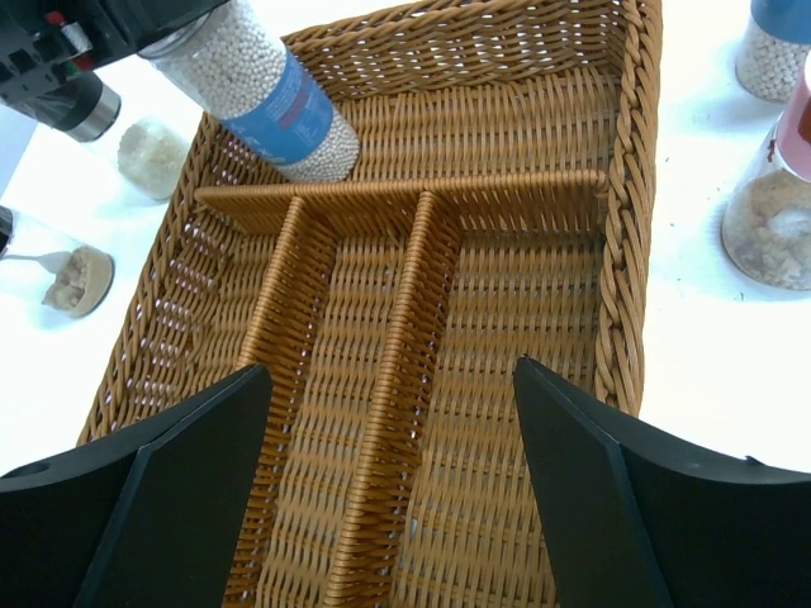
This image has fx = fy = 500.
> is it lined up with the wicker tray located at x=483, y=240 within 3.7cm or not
no
